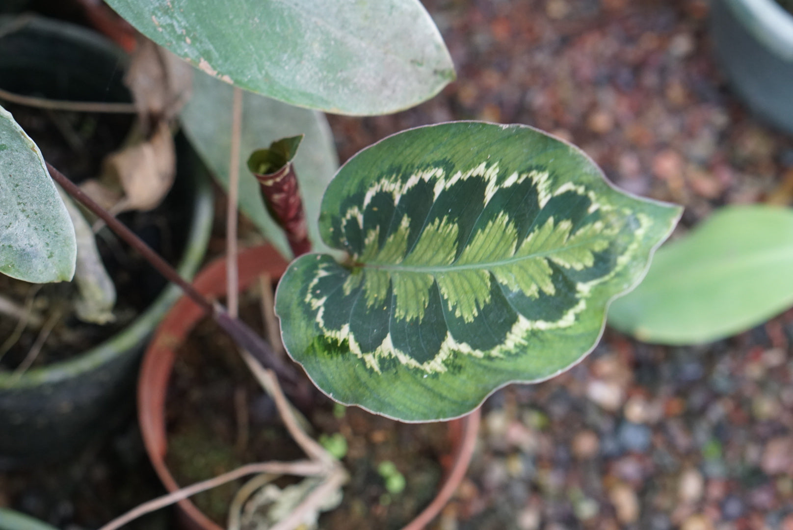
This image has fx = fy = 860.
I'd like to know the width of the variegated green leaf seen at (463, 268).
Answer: Around 8.7 cm.
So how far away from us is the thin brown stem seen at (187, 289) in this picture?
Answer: Around 31.4 cm.
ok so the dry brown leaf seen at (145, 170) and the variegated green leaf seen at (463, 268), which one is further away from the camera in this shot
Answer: The dry brown leaf.
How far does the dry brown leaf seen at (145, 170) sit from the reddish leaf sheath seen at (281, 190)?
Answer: Around 8.6 cm.
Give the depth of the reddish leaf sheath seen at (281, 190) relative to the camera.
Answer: Around 28.6 cm.
